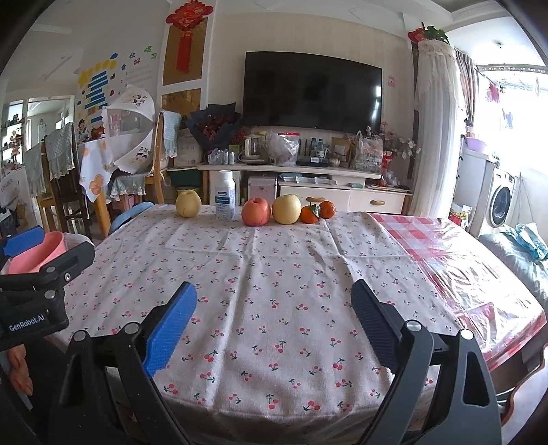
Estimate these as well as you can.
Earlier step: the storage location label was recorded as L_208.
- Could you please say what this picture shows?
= A black gripper is held over a cloth-covered surface with several pieces of fruit and a white container at its far side, in a home with a television on the wall and a washing machine to the right.
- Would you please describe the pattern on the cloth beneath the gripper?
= The cloth is pale with a scattered print of small red and dark motifs.
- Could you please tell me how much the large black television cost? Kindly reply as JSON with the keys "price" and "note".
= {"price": null, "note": "The price can't be told from the photo."}
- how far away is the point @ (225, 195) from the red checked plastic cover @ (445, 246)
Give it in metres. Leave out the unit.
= 0.651
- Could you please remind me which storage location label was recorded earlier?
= The storage location label recorded earlier was L_208.
